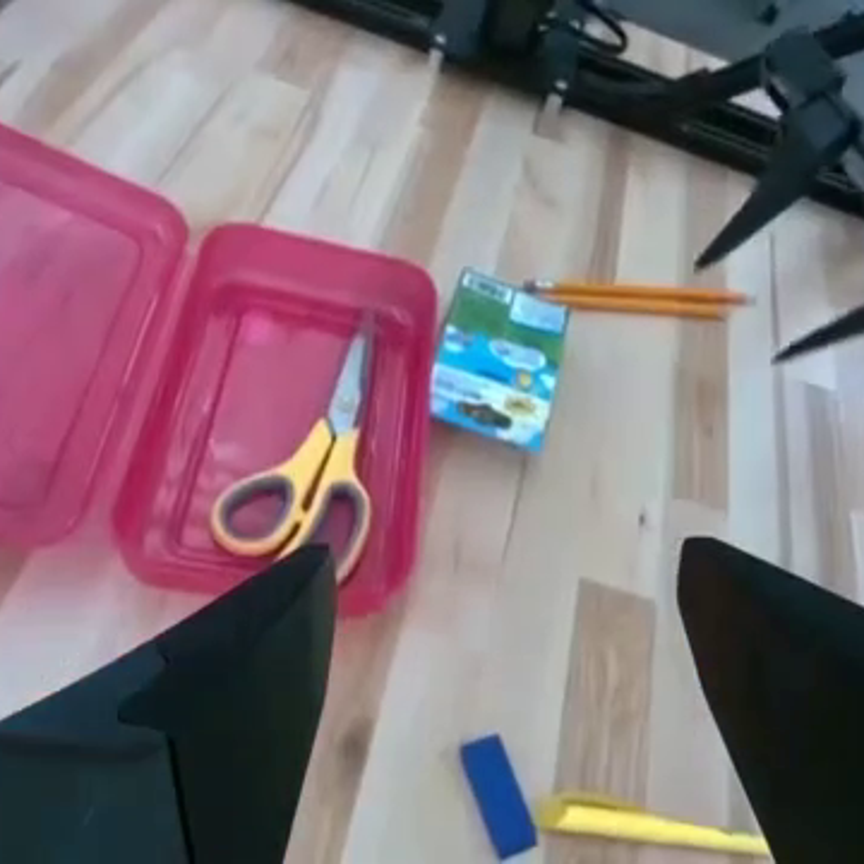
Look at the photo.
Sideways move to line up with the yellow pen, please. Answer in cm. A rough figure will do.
right by 5 centimeters
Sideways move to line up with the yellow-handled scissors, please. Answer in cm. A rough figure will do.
left by 7 centimeters
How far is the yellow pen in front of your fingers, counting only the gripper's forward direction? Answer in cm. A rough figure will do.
about 17 centimeters
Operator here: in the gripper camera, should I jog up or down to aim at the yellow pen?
down
